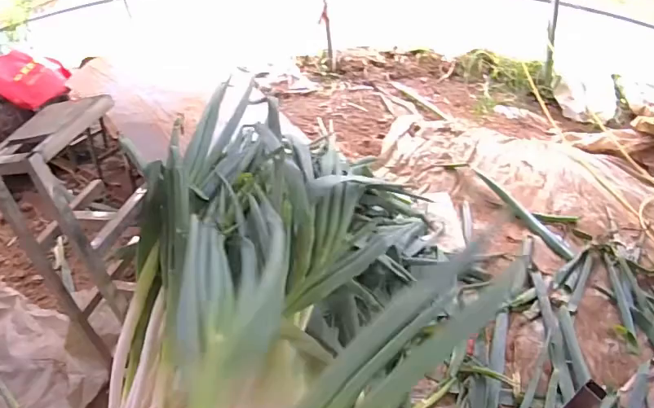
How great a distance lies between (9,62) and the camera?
5.698 feet

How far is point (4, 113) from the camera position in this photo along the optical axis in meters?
1.69

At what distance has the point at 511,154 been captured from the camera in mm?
1686

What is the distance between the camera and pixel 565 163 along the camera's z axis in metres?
1.66

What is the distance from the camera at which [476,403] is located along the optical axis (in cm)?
96.3

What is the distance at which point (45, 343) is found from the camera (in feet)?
3.82

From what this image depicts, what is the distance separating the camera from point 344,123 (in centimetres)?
197.8

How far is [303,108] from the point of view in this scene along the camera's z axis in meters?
2.09

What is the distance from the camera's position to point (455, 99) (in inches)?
83.57
